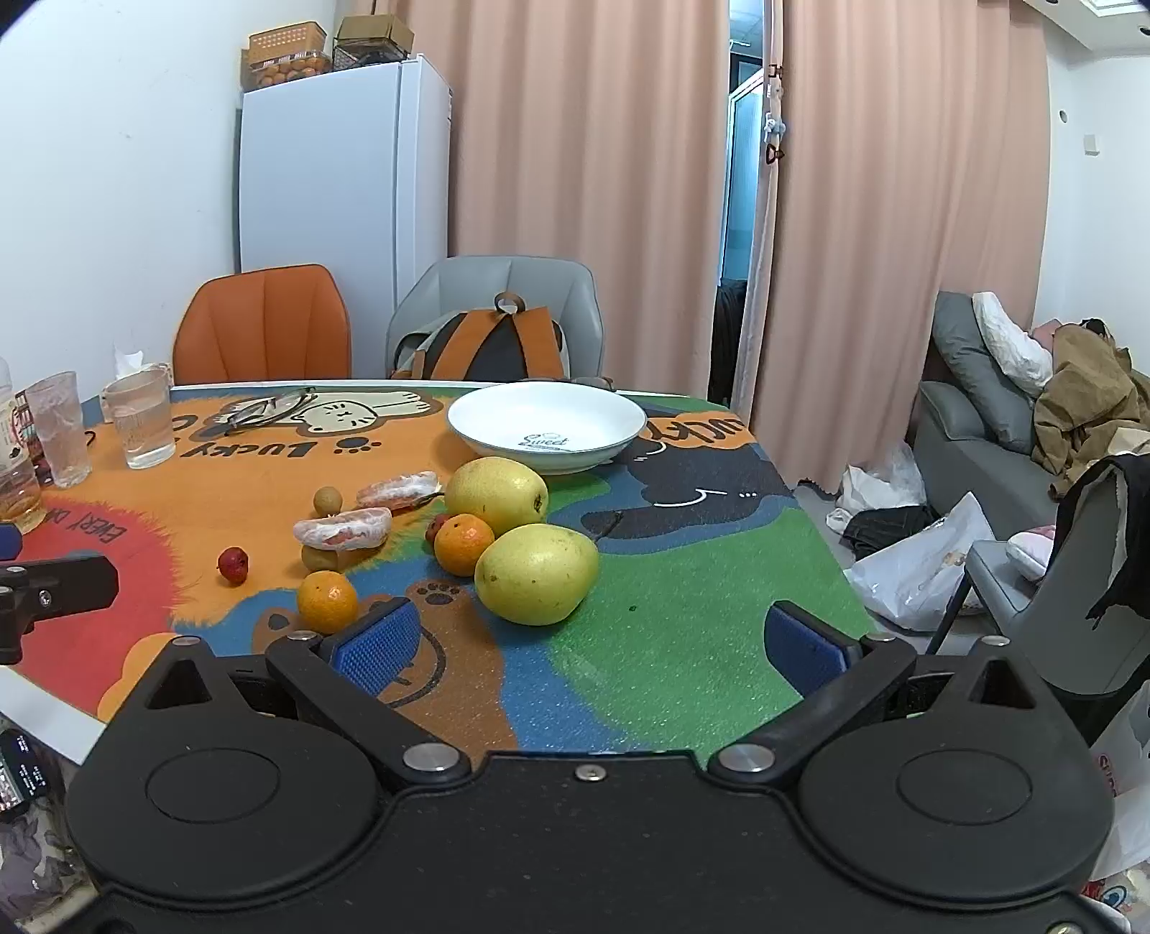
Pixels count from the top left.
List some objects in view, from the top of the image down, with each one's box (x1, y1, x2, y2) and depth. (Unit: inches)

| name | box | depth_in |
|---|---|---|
| gray chair | [386, 256, 603, 377] | 43.0 |
| orange chair | [173, 265, 351, 384] | 45.0 |
| orange and black backpack | [391, 292, 569, 382] | 39.1 |
| clear drinking glass | [104, 367, 175, 469] | 16.9 |
| white bowl | [447, 382, 646, 475] | 23.2 |
| eyeglasses | [223, 387, 318, 435] | 24.3 |
| white plastic bag | [827, 441, 926, 535] | 71.6 |
| peeled pomelo segment | [356, 471, 442, 510] | 16.4 |
| white plastic bag | [845, 493, 995, 632] | 53.1 |
| peeled pomelo segment | [293, 507, 392, 551] | 13.9 |
| red berry | [218, 547, 249, 585] | 12.4 |

